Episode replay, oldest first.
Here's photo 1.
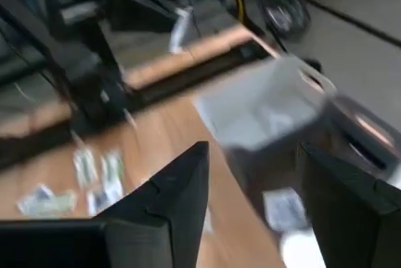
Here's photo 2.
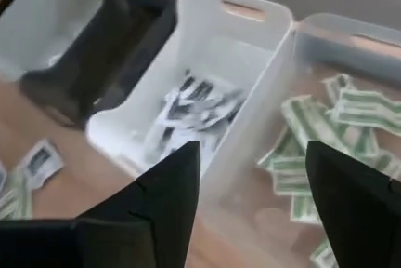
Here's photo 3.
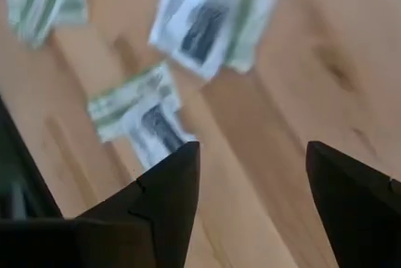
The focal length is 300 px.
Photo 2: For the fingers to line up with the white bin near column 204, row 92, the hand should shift 3.8 centimeters left.
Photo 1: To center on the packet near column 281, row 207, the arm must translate right.
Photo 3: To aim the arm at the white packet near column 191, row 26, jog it 3.4 centimeters left and 3.3 centimeters up.
